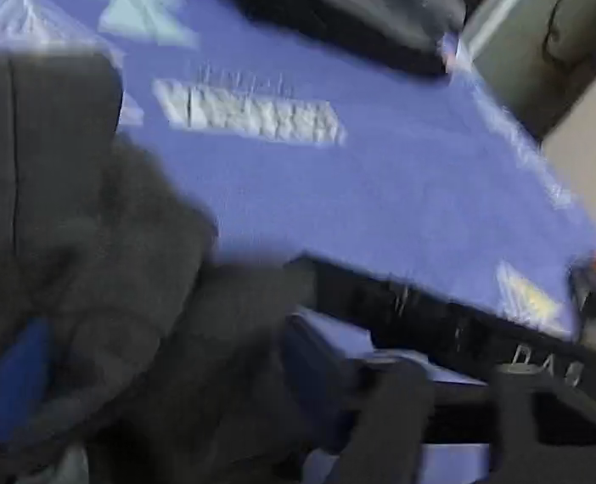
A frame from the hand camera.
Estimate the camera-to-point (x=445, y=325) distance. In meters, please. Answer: 0.199 m.
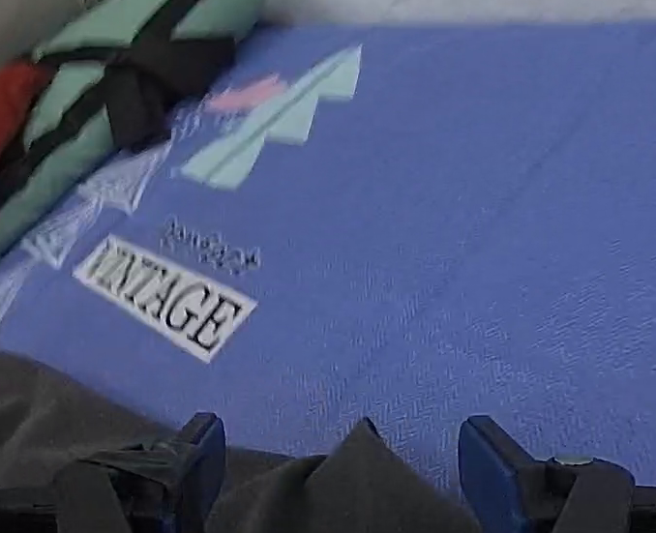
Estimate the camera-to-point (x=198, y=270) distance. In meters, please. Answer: 0.382 m.
